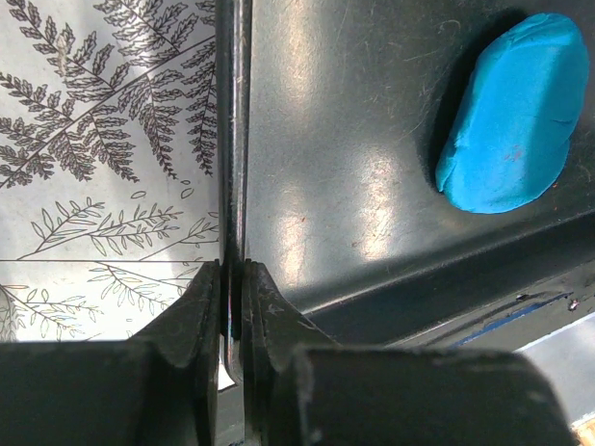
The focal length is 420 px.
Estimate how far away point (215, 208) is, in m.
0.154
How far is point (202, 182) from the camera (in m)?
0.146
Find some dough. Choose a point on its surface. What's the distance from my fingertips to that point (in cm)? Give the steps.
Where the fingertips would meet: pixel (236, 271), depth ≈ 14.9 cm
Dough: pixel (516, 114), depth ≈ 15.6 cm
Ahead = object depth - fingertip depth = 15.6 - 14.9 = 0.7 cm
Right of the fingertips ≈ 10.6 cm
Down from the fingertips ≈ -5.9 cm
Distance = √(ahead² + right² + down²) = √(0.7² + 10.6² + (-5.9)²) = 12.2 cm
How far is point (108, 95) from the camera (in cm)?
11.7
